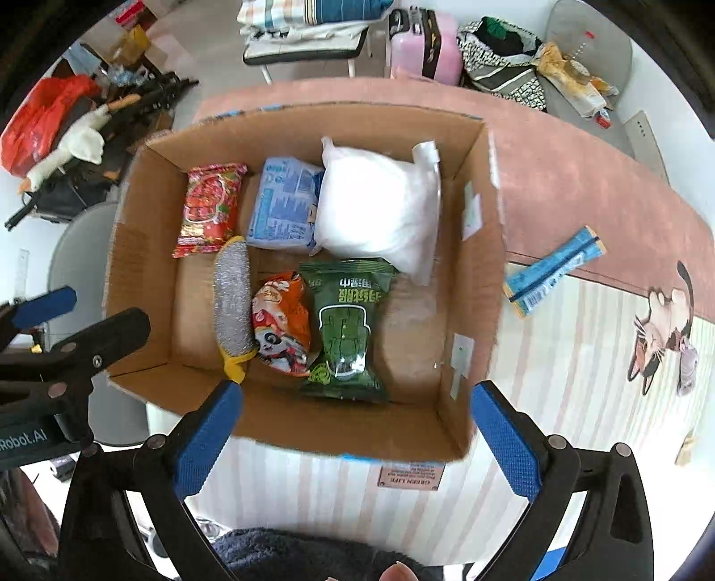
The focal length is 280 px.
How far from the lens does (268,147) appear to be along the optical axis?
0.746 ft

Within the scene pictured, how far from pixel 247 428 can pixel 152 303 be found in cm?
19.3

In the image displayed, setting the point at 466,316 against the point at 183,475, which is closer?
the point at 183,475

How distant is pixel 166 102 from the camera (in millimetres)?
1015

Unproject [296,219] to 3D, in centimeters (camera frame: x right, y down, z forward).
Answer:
(-5.6, -8.0, 25.2)

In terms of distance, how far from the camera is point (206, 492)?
11.41 inches

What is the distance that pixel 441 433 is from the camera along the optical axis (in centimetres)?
19.4

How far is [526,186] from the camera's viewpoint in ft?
0.842

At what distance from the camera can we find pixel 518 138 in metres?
0.257

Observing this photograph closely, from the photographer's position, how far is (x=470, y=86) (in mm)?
617

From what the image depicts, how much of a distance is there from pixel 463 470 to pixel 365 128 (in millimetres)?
366

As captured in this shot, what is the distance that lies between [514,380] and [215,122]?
1.282 ft

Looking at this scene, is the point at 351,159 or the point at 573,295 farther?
the point at 573,295

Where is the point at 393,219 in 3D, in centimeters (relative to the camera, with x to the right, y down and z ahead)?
(2.9, -6.4, 20.4)

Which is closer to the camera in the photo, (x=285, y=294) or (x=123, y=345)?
(x=123, y=345)

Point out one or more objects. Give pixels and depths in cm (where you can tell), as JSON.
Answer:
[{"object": "blue striped packet", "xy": [552, 270], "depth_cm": 23.4}, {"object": "table", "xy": [581, 178]}, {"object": "orange pack", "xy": [281, 324], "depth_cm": 22.6}, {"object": "red pack", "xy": [210, 208], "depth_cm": 24.9}, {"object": "open cardboard box", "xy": [473, 286], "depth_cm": 19.8}, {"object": "green pack", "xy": [346, 324], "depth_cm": 22.4}]

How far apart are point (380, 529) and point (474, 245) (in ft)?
1.161

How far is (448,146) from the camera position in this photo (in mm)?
201
